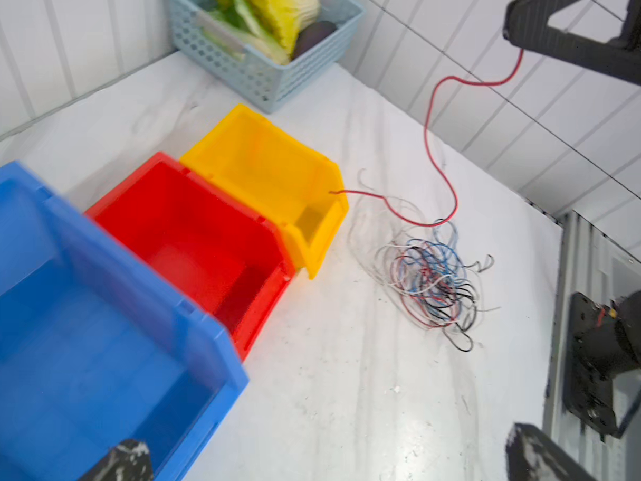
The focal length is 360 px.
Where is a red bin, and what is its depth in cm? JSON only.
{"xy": [199, 237], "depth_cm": 40.4}
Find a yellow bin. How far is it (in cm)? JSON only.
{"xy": [280, 177], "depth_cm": 46.1}
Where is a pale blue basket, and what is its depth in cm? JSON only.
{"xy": [266, 83], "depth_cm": 49.9}
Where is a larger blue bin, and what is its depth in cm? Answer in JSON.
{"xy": [2, 347], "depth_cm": 30.0}
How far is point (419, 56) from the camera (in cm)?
66.1
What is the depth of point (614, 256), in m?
0.663
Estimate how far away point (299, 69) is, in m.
0.533
